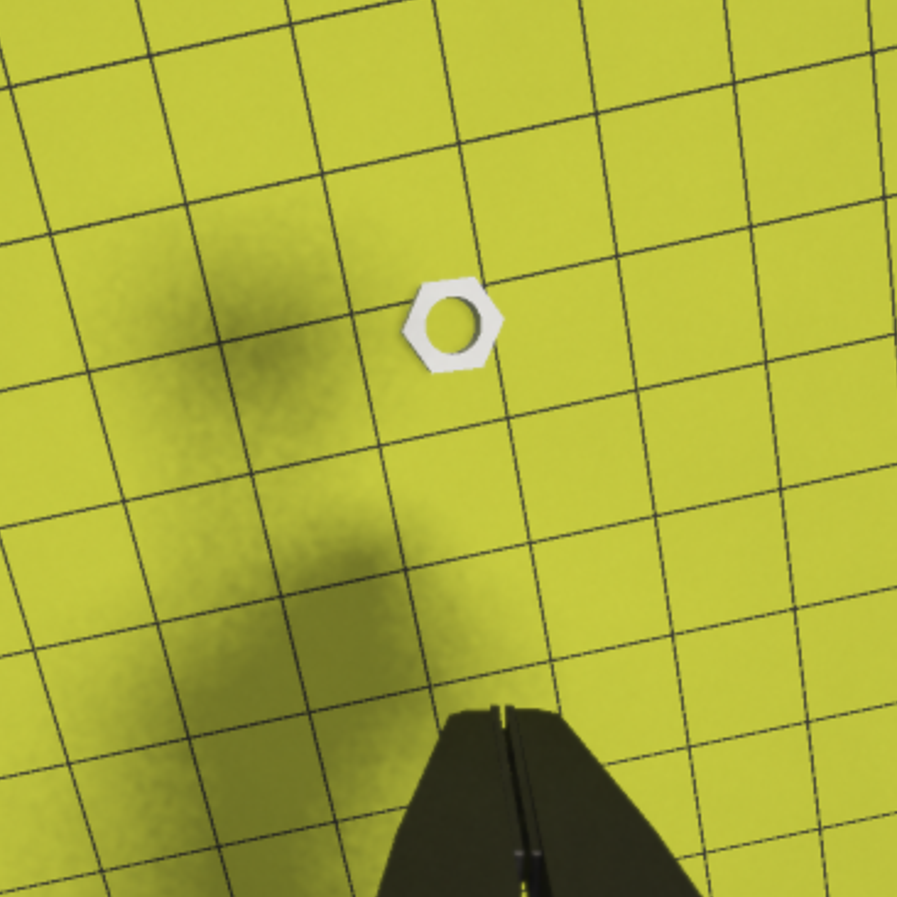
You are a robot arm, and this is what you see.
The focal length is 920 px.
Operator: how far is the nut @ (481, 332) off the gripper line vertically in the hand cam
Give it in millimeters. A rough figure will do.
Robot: up 14
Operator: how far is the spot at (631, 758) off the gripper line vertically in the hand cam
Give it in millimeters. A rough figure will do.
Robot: down 92
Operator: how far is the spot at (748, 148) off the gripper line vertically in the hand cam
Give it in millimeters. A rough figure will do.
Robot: up 49
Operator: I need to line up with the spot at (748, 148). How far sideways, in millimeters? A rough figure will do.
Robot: right 66
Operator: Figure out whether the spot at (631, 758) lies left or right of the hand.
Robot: right
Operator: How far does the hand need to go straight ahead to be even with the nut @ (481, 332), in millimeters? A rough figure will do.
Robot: 118
